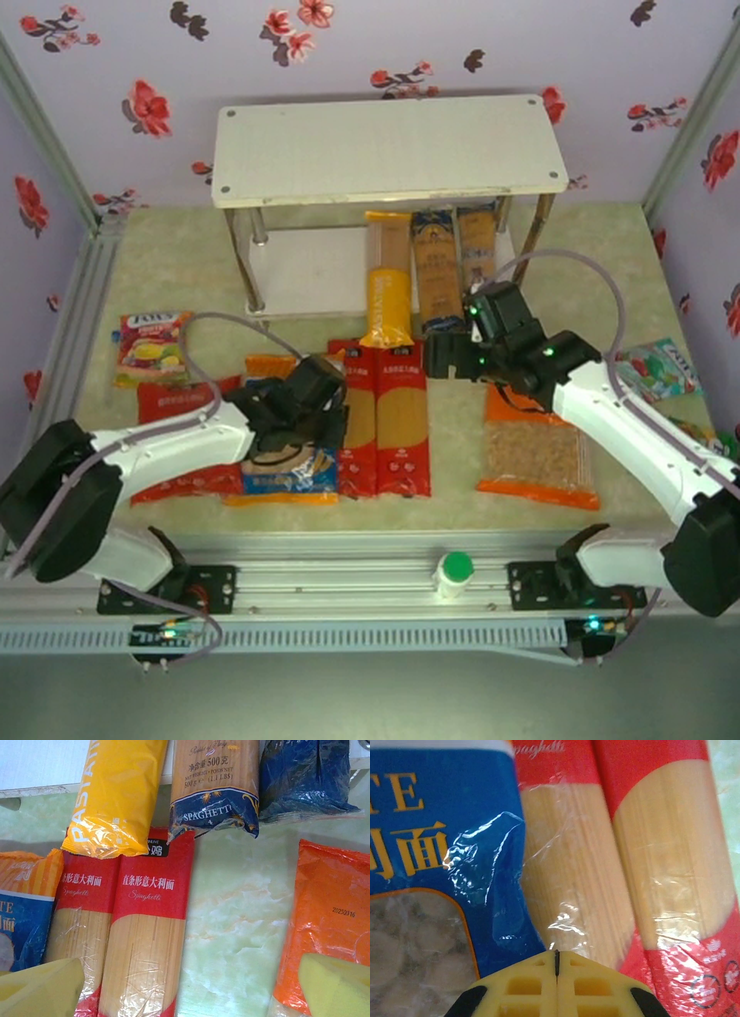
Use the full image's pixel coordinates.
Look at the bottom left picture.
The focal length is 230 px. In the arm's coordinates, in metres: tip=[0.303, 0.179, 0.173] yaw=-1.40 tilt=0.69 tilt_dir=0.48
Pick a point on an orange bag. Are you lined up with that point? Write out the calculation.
Orange bag: at (332, 907)
Spot straight below the gripper: (226, 942)
Gap right in the image ≈ 0.095 m
Gap up in the image ≈ 0.030 m
Image right, in the arm's axes = (cos(yaw), sin(yaw)) = (cos(-1.40), sin(-1.40)) = (0.170, -0.985)
Image up, in the arm's axes = (-sin(yaw), cos(yaw)) = (0.985, 0.170)
Move = gap right · image right + gap up · image up = 0.095 · (0.170, -0.985) + 0.030 · (0.985, 0.170) = (0.046, -0.088) m
Goal = tip + move = (0.303, 0.179) + (0.046, -0.088) = (0.349, 0.091) m
Length of the move = √(0.046² + (-0.088)²) = 0.099 m
Lined up (within 0.02 m)? 0.099 ≥ 0.02, so no
